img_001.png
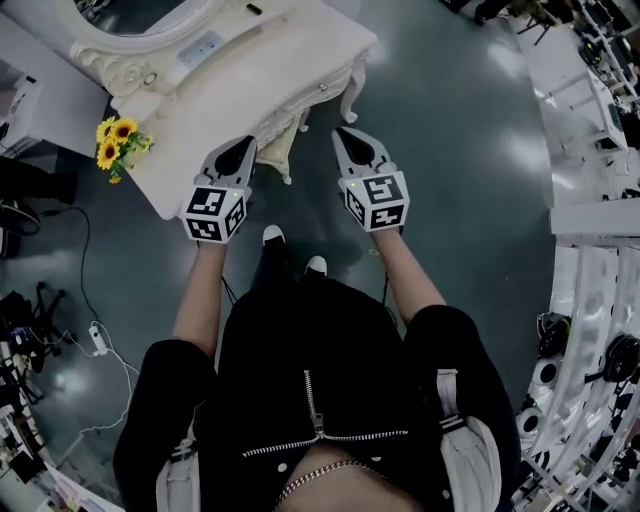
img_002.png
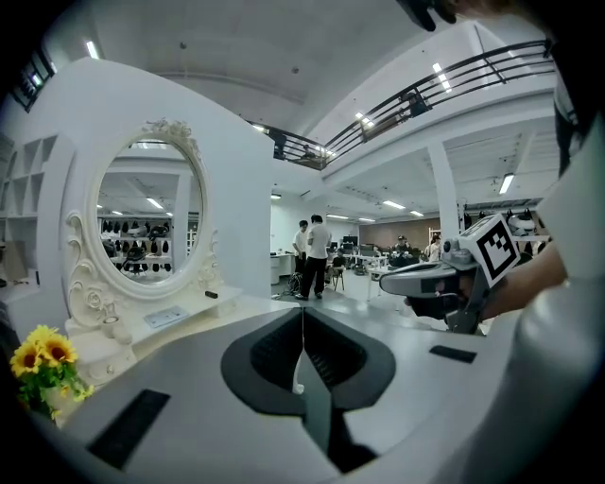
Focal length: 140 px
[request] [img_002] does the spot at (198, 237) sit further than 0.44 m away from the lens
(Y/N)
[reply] Y.
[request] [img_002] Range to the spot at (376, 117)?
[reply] The spot at (376, 117) sits 2.11 m from the camera.
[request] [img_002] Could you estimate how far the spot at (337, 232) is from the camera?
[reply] Seen from the camera, the spot at (337, 232) lies at a depth of 5.14 m.
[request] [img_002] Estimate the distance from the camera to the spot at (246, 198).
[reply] Looking through the camera, the spot at (246, 198) is about 0.91 m away.
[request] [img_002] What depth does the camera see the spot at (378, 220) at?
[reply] The camera is separated from the spot at (378, 220) by 5.35 m.
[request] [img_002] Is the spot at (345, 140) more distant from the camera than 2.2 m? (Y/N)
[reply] Y.
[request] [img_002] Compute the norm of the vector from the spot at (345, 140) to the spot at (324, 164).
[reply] A string stretched from the spot at (345, 140) to the spot at (324, 164) would measure 0.83 m.
